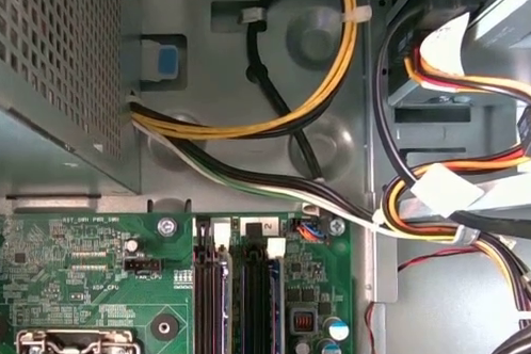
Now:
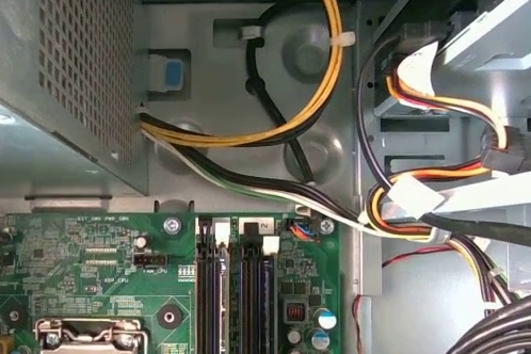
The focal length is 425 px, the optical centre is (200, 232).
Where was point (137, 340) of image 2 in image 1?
[128, 353]
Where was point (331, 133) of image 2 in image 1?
[339, 125]
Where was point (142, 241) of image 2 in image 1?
[133, 244]
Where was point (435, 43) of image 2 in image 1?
[466, 14]
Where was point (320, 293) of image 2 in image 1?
[330, 300]
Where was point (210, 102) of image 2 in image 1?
[208, 92]
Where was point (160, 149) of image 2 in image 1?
[154, 143]
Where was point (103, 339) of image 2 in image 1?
[92, 352]
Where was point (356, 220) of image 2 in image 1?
[370, 219]
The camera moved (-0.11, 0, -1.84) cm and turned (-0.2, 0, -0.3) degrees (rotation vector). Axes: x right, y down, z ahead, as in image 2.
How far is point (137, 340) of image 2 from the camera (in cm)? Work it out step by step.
Same point in image 1: (128, 353)
Lens distortion: small
Corrected for the turn = (128, 353) rotated by (0.2, 0, 0.3) degrees = (127, 351)
Parallax in y = 351 - 340 = 11 px
Pixels from centre = 351 - 232 = 119 px
Depth = (focal length * move down - pixels from centre * move ahead) / parallax = (425 * 0 - 119 * (-1.84)) / 11 = (0 - (-218.96)) / 11 = 218.96 / 11 = 19.9 cm
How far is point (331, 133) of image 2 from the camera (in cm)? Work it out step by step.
Same point in image 1: (339, 125)
Lens distortion: small
Corrected for the turn = (339, 125) rotated by (0.2, 0, 0.3) degrees = (340, 124)
Parallax in x = 340 - 331 = 9 px, too small to triangulate
Estimated depth ≈ 21.0 cm
